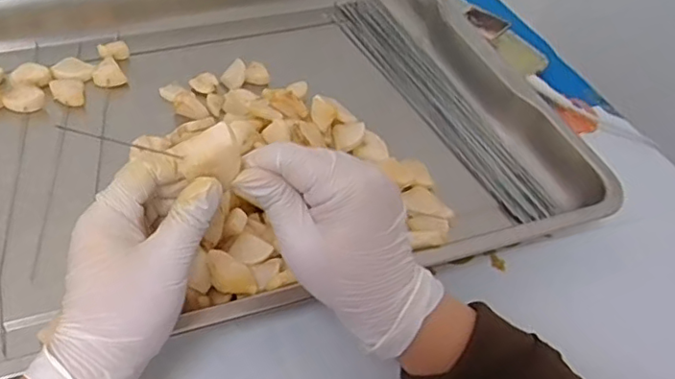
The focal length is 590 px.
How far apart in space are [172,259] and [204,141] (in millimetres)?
65

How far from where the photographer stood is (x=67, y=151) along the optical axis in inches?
19.19

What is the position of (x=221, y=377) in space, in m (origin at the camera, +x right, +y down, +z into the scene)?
(-0.076, 0.122, 0.378)

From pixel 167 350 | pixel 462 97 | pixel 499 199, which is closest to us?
pixel 167 350

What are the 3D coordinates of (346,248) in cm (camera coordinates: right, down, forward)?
(0.3, 3.1, 32.7)

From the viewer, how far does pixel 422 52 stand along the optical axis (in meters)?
0.646

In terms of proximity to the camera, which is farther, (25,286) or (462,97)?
(462,97)

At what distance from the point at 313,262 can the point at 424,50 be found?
380mm

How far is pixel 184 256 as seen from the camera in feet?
1.009

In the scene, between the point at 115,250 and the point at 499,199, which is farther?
the point at 499,199

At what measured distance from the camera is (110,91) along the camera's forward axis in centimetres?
54.1

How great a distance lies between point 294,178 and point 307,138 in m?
0.183

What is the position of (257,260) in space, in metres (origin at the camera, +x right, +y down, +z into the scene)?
(-0.057, 0.049, 0.409)

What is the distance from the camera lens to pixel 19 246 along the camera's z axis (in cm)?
41.3

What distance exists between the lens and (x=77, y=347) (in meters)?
0.277

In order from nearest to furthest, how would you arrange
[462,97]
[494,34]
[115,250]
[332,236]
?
[115,250]
[332,236]
[462,97]
[494,34]

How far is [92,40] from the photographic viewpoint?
57.3cm

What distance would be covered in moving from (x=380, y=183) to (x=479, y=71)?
11.90 inches

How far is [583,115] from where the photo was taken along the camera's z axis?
639 mm

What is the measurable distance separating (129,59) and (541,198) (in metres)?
0.405

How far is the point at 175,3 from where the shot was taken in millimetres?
628

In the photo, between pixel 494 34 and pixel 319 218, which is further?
pixel 494 34
